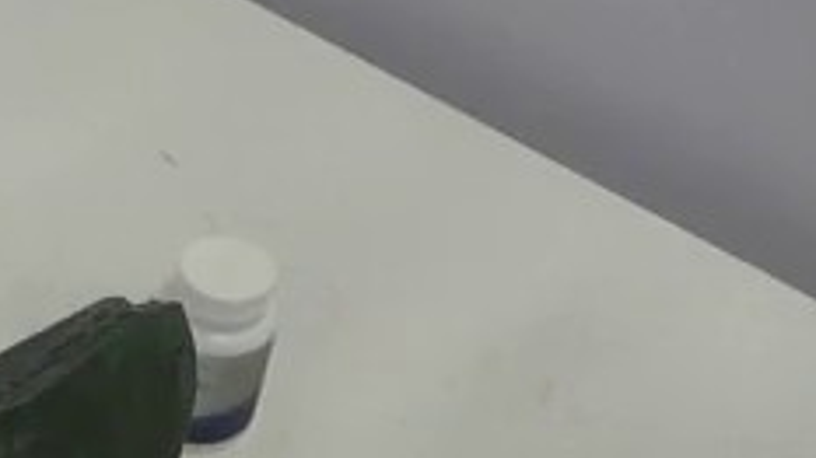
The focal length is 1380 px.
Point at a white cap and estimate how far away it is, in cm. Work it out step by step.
Position in the image: (218, 281)
Edge pixels: (180, 267), (270, 297)
Apparent span = sqrt((270 - 180)^2 + (297 - 267)^2) = 95 px
Real span: about 3.7 cm
Depth = focal length * real span / apparent span = 1380 * 3.7 / 95 = 53.7 cm
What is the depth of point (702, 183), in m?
0.860
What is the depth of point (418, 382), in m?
0.657
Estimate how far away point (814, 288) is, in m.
0.866
